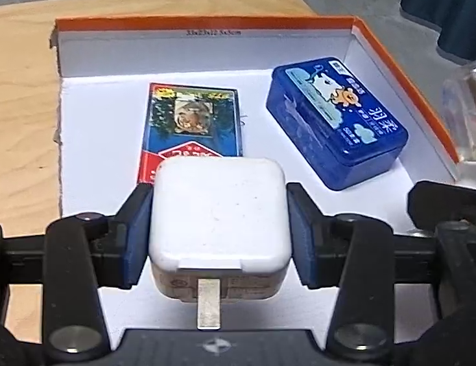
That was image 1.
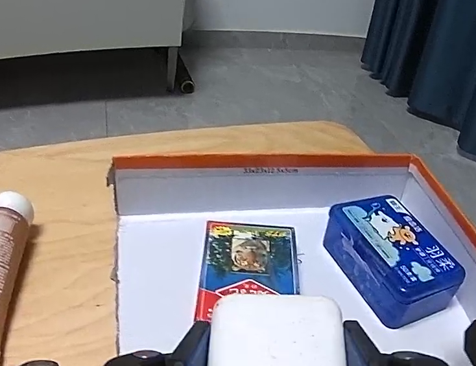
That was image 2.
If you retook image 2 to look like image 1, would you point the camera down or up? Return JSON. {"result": "down"}
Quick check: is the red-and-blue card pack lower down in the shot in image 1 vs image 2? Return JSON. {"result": "no"}
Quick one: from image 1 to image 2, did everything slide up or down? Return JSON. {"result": "down"}
